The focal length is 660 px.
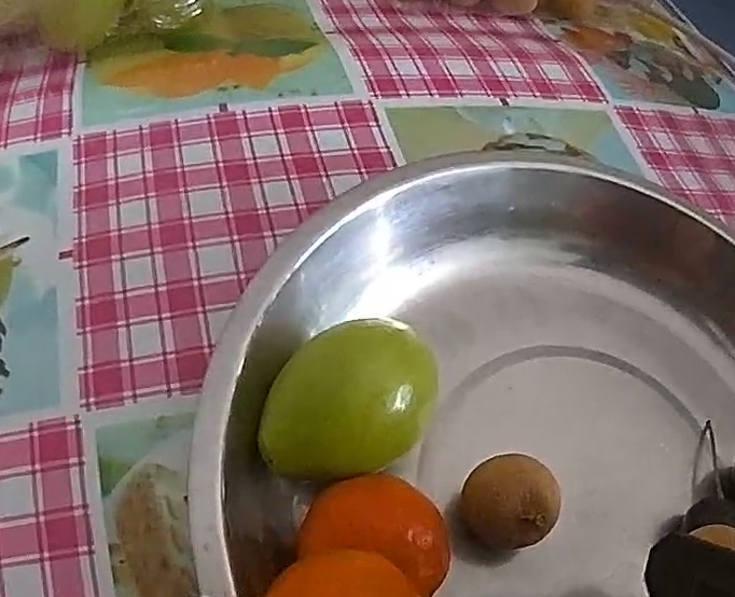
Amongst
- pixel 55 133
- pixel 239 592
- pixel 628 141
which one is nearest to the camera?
pixel 239 592

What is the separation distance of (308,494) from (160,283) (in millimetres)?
92

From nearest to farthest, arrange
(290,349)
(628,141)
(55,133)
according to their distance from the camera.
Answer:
(290,349)
(55,133)
(628,141)

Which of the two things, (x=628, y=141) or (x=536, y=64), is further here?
(x=536, y=64)

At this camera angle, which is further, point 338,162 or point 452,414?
point 338,162

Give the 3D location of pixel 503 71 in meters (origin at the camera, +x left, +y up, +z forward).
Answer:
(-0.068, 0.115, 0.314)

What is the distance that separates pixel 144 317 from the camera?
0.684 feet

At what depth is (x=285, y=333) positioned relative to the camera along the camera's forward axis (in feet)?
0.596

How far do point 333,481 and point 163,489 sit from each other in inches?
2.00

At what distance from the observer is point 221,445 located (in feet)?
0.497

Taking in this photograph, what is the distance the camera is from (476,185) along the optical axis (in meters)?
0.224

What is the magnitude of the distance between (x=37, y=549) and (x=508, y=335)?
164mm

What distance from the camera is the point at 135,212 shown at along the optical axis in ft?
0.758

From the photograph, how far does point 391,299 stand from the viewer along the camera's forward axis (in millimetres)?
216

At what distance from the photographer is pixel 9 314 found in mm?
201

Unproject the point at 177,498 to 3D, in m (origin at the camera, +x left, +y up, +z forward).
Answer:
(0.053, -0.055, 0.174)

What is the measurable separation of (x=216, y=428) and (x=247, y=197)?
0.112 metres

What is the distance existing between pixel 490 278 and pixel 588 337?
0.041 m

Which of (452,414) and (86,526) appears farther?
(452,414)

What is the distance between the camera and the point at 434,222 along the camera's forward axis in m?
0.221

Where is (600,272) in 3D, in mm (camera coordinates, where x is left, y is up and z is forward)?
(-88, 13, 242)

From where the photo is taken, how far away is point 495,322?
0.736 feet

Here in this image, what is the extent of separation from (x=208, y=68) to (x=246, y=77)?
19mm
